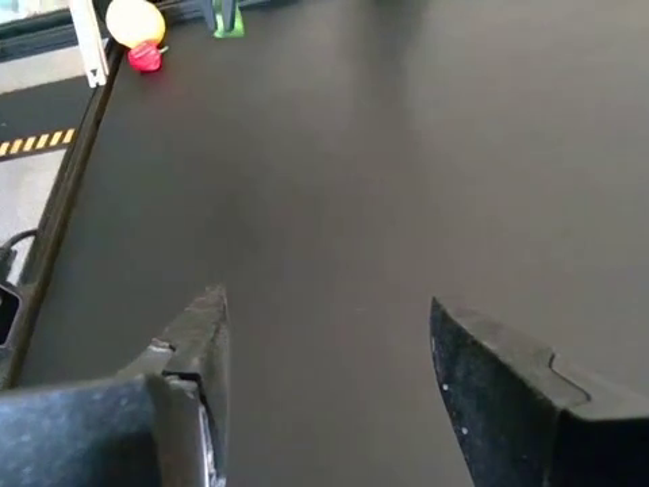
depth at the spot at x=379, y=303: 29.9 centimetres
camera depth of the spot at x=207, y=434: 6.7 centimetres
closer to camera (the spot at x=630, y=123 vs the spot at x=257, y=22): the spot at x=630, y=123
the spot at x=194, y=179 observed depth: 39.6 centimetres
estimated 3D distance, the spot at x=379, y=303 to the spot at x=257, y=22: 40.3 centimetres
